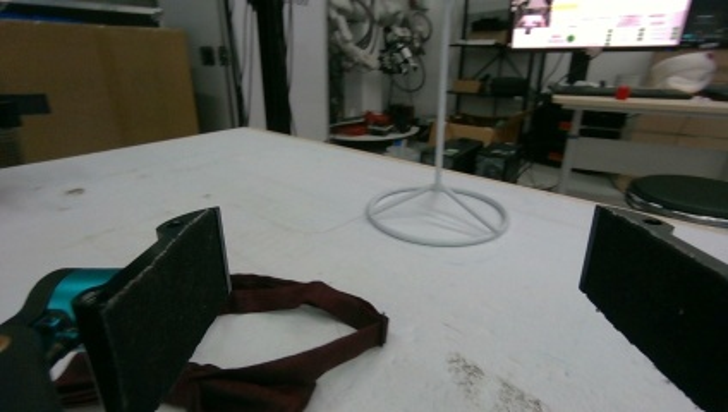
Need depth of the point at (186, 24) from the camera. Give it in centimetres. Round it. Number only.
218

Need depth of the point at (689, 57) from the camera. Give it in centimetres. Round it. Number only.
140

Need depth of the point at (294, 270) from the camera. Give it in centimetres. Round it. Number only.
28

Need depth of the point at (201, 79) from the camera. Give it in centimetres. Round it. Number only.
228

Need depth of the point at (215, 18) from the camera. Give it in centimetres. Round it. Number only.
206

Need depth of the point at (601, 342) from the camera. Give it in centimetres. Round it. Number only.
21

